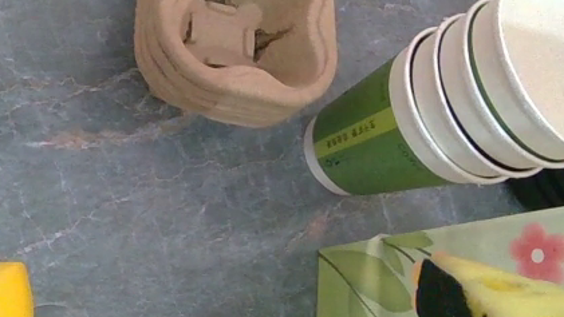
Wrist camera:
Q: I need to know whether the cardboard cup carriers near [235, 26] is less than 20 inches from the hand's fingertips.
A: yes
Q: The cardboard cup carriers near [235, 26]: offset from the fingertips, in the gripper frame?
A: 0.3 inches to the right; 1.2 inches down; 9.3 inches forward
